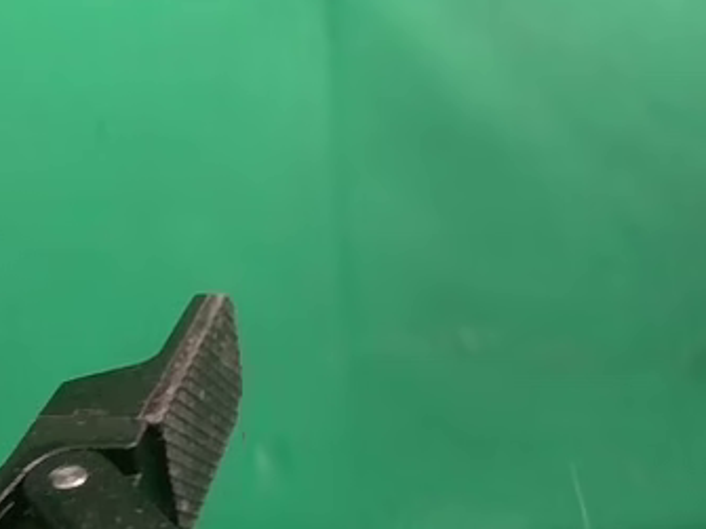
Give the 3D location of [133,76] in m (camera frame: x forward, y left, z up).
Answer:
(0.389, 0.087, 0.076)

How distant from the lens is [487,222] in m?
0.353

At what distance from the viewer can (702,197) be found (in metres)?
0.349

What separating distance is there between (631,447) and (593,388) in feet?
0.082

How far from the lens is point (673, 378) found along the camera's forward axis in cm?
32.4

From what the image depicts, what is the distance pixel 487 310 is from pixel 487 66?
0.350ft

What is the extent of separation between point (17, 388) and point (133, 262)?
2.39 inches

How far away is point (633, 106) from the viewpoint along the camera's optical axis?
0.366m

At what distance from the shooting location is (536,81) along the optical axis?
37.4cm

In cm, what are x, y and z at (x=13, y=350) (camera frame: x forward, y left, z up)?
(35.2, 12.2, -3.2)

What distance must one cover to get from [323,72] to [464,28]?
6.2 centimetres

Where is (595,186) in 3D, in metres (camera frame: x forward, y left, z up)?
(0.355, -0.096, 0.031)

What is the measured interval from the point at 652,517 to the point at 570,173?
13.5 centimetres

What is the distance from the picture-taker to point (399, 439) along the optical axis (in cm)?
32.6

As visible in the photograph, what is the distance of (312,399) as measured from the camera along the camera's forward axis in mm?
335

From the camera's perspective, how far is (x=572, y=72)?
0.375 m

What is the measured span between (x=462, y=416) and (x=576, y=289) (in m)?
0.065

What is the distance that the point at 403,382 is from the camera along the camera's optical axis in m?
0.334
